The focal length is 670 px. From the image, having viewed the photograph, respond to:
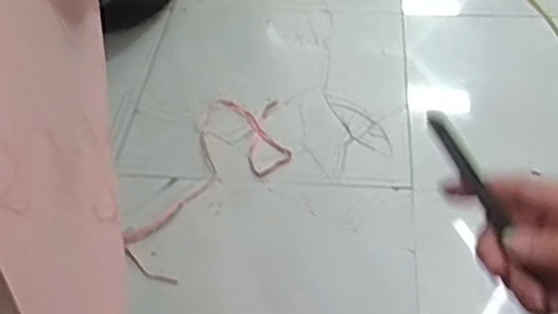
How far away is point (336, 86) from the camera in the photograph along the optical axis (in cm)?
149.4

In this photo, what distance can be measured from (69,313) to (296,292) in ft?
1.208

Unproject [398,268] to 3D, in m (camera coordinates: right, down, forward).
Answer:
(0.206, 0.192, 1.153)

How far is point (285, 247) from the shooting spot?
1199 mm

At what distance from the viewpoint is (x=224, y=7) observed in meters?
1.771

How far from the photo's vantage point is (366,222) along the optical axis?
1.222 metres

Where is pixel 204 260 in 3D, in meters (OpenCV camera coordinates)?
(-0.131, 0.182, 1.177)

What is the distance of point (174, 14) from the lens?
67.33 inches

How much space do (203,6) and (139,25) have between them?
18.5 cm

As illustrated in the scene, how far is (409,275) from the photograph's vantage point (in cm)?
114.3

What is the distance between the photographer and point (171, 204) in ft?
4.161

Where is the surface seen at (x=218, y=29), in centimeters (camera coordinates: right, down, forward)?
(-15.3, -32.4, 169.2)

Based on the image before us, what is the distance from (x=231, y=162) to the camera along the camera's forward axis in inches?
53.04

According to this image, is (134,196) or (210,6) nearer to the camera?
(134,196)

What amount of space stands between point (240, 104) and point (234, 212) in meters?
0.306

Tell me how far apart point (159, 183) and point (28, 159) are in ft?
0.976

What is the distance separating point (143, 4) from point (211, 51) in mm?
207

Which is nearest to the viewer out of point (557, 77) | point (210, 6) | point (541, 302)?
point (541, 302)

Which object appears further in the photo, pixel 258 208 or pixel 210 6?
pixel 210 6

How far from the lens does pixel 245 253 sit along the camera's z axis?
1.190 metres

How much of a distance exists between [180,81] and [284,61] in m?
0.249

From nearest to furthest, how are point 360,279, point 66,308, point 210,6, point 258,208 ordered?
point 66,308 → point 360,279 → point 258,208 → point 210,6

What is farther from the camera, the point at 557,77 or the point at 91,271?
the point at 557,77
